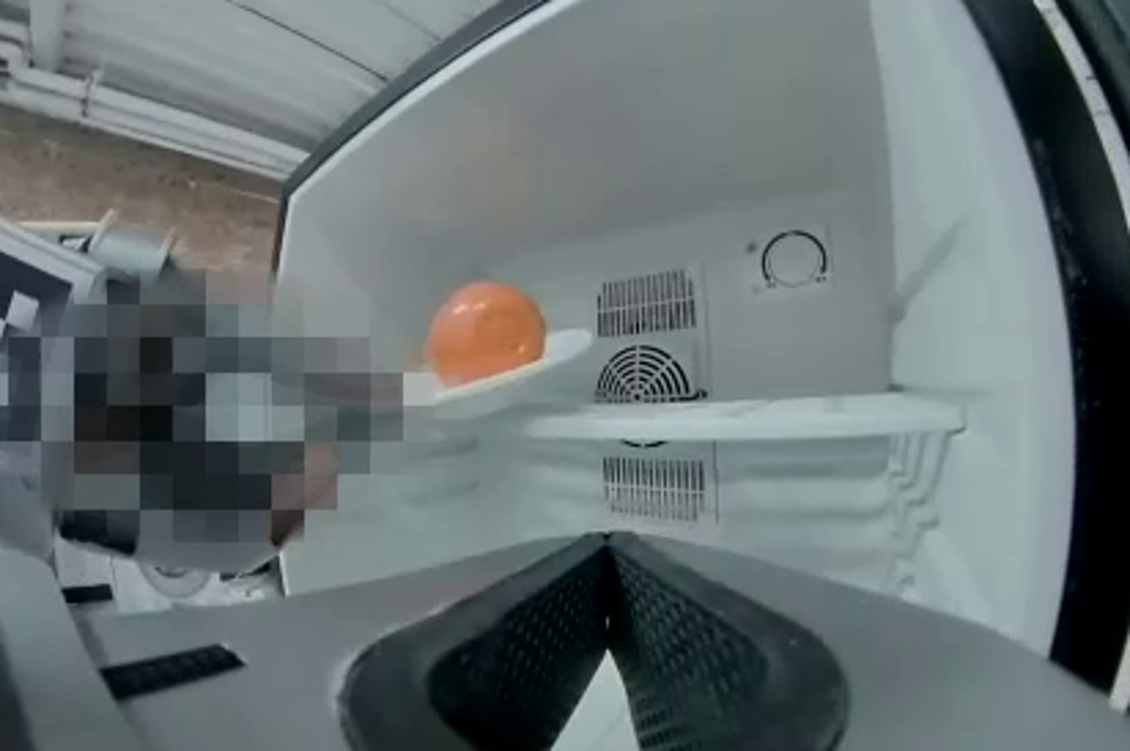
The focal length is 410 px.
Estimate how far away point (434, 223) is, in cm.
30.1
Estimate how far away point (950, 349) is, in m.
0.10
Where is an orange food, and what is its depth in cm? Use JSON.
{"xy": [489, 330], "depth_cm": 15.0}
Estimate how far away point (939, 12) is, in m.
0.07
